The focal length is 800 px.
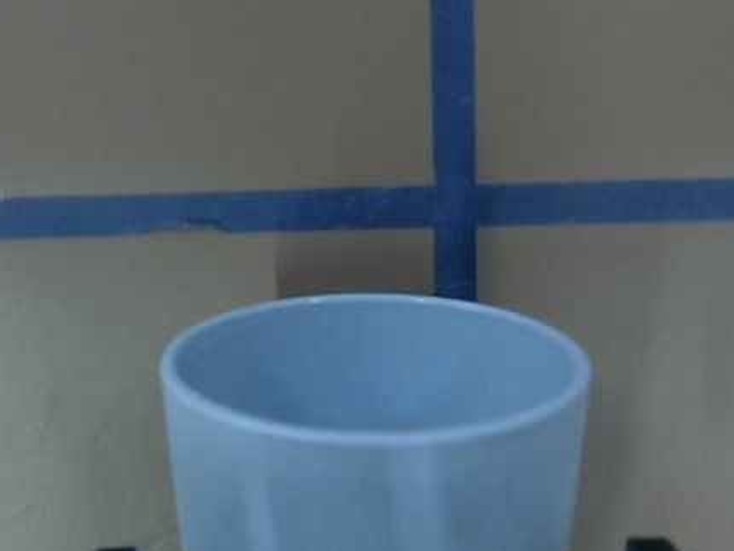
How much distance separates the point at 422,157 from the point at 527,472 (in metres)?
0.08

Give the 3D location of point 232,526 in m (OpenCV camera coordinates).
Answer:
(-0.022, 0.041, 0.131)

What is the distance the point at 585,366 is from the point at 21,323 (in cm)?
13.1

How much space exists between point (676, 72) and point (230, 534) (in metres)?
0.14

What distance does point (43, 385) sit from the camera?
193mm

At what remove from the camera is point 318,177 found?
0.19 meters

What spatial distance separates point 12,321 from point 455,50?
4.88 inches

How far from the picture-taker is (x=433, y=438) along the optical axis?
122 millimetres

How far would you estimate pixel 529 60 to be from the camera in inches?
7.31

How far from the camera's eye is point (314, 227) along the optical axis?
189mm

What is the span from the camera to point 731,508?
203 mm

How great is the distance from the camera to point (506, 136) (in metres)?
0.19

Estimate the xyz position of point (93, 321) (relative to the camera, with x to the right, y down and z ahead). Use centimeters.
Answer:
(-6.7, 1.1, 19.1)

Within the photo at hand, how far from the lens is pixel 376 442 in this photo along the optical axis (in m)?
0.12

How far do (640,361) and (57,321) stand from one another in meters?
0.14

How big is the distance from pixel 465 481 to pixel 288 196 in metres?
0.09

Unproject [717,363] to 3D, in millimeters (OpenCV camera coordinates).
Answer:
(84, 21, 197)

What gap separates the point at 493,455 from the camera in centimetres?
12.8
